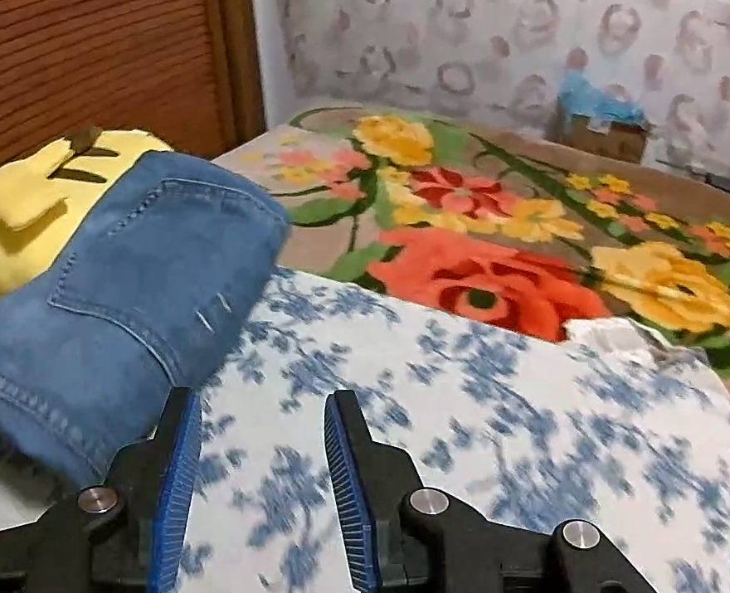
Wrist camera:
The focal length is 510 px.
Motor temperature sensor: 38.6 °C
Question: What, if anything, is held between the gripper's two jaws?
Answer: The gripper's jaws are open and holding nothing.

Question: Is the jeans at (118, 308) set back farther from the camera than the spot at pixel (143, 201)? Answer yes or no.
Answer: no

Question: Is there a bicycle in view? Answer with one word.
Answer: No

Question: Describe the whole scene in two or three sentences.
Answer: A black gripper with blue ridged pads reaches over a bed covered with a white and blue floral sheet, with folded blue denim and a soft yellow item on the left. Behind them lies a brown blanket with large red, orange and yellow flowers. In the background are a slatted wooden panel, a patterned wall and a cardboard box with blue plastic on top.

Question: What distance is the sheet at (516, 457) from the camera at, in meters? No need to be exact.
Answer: Estimated at 0.26 metres.

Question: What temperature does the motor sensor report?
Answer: The motor temperature sensor reports 38.6 °C.

